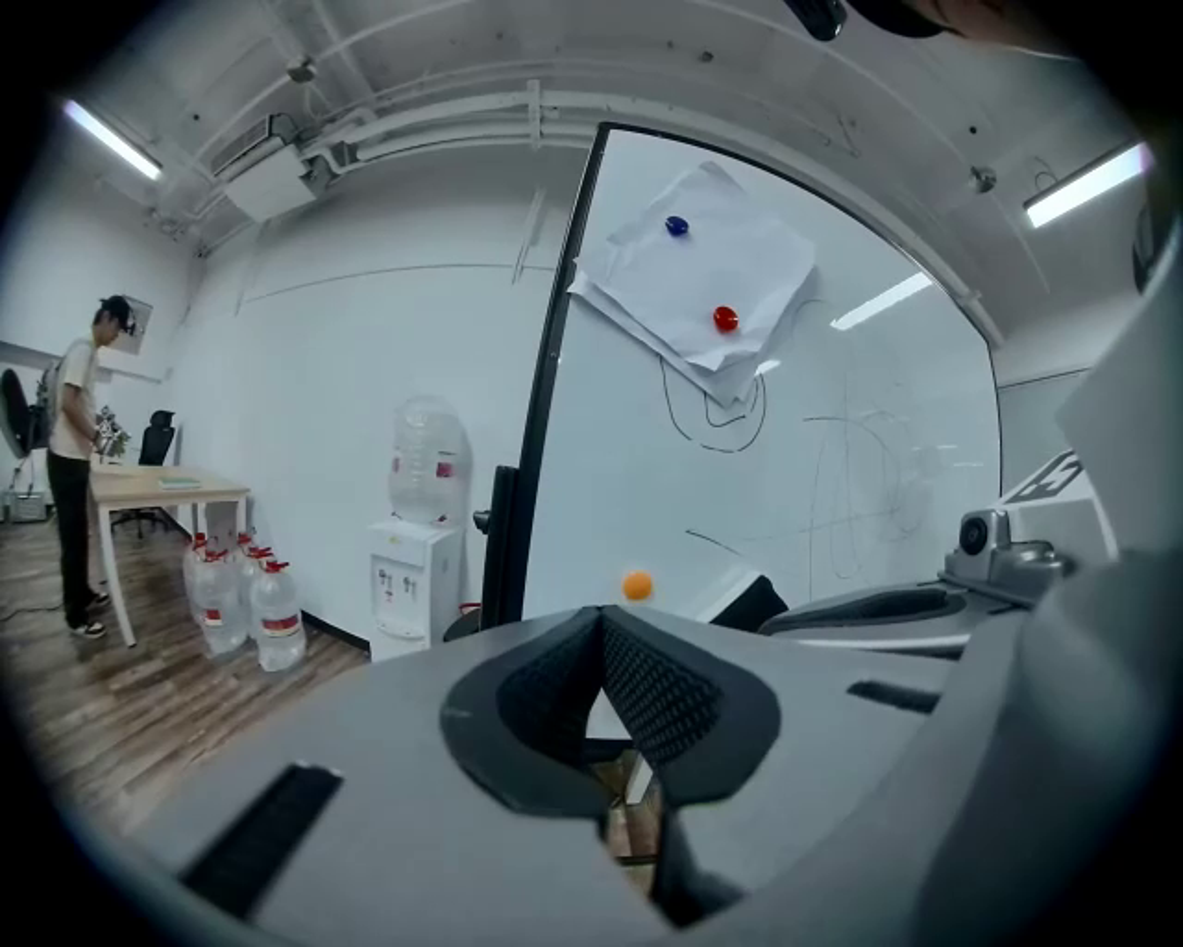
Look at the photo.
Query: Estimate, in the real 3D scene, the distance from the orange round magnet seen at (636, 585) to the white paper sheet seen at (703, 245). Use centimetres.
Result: 39.9
